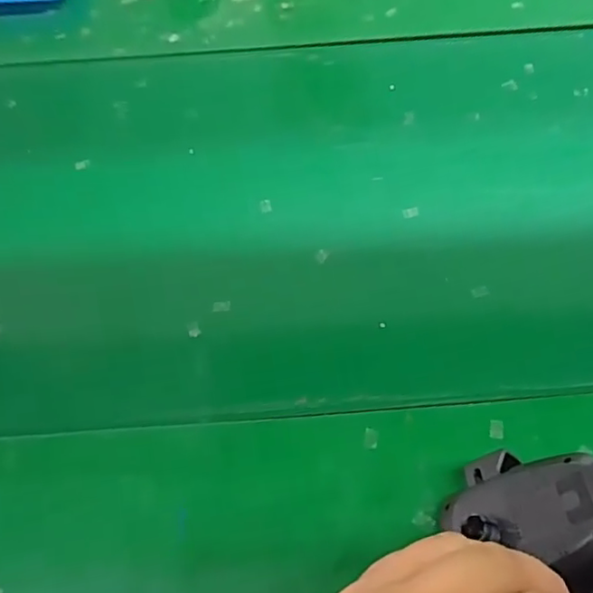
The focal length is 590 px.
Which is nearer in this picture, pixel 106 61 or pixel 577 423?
pixel 577 423

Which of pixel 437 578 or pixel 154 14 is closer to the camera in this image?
pixel 437 578

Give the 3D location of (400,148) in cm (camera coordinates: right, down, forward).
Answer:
(9.3, -12.8, 51.6)

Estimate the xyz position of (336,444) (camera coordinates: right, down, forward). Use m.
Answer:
(0.027, 0.096, 0.371)

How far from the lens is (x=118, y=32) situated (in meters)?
0.641

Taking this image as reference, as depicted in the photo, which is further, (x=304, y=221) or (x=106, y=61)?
(x=106, y=61)

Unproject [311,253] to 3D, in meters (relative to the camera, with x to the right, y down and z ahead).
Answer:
(0.013, -0.033, 0.471)

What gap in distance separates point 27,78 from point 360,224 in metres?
0.366

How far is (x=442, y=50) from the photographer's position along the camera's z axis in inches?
23.28

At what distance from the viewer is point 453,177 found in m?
0.494

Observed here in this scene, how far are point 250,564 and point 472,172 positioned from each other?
0.354 metres

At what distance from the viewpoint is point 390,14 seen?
616 mm

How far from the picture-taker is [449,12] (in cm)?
61.5

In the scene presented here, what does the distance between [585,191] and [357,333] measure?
0.232 m

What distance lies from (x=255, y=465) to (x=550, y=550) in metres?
0.179

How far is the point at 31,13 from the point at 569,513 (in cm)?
69.7

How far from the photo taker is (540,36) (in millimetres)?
590

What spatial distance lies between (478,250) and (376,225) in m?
0.084

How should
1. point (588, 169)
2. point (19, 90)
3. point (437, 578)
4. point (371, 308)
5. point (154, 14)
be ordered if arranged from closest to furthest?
1. point (437, 578)
2. point (371, 308)
3. point (588, 169)
4. point (19, 90)
5. point (154, 14)

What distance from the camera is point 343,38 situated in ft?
1.997

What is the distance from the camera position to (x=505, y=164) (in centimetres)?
49.8

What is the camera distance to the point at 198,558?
0.336 meters

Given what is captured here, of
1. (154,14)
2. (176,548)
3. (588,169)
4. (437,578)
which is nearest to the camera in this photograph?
(437,578)
